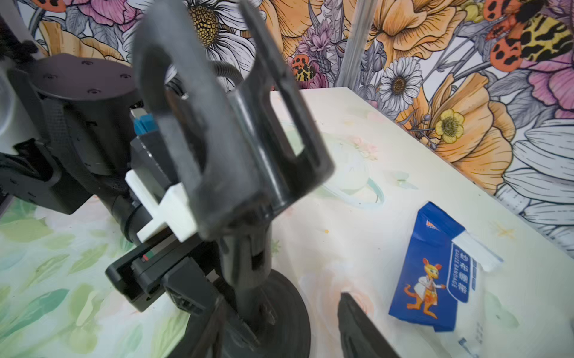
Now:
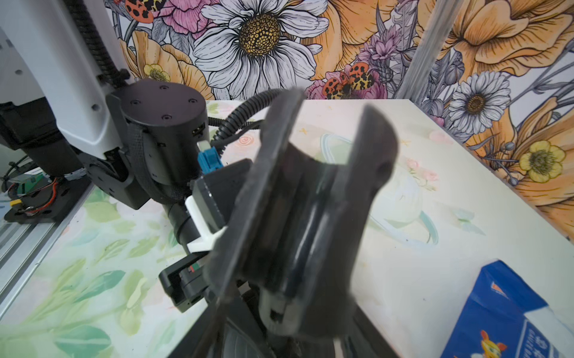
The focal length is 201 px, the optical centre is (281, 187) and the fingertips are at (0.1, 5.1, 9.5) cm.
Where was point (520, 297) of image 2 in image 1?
[447, 228]
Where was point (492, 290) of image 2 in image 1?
[427, 226]
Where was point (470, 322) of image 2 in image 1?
[414, 254]
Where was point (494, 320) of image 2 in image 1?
[431, 248]
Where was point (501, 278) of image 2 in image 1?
[432, 216]
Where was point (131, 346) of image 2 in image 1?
out of view
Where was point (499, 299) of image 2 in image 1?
[432, 232]
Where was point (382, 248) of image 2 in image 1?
[340, 214]
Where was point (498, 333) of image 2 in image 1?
[435, 258]
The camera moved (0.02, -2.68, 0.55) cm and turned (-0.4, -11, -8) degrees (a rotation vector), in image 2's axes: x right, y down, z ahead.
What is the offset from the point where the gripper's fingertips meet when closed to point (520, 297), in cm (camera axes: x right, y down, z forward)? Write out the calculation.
Same point in image 1: (447, 228)
Lens distortion: small, but non-square pixels can throw off triangulation
Estimated depth ≈ 20.0 cm
Right of the camera ≈ 23.8 cm
Down from the camera ≈ 10.3 cm
Offset = (right, down, depth) - fingertips = (23.8, 10.3, 20.0) - (0.1, 5.1, 9.5) = (23.7, 5.2, 10.5) cm
Is that point where the fingertips would close? no
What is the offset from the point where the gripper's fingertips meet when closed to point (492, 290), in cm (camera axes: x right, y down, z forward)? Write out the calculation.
Same point in image 1: (427, 226)
Lens distortion: small, but non-square pixels can throw off triangulation
Estimated depth ≈ 20.5 cm
Right of the camera ≈ 21.6 cm
Down from the camera ≈ 9.8 cm
Offset = (right, down, depth) - fingertips = (21.6, 9.8, 20.5) - (0.1, 5.1, 9.5) = (21.5, 4.7, 11.0) cm
Is that point where the fingertips would close? no
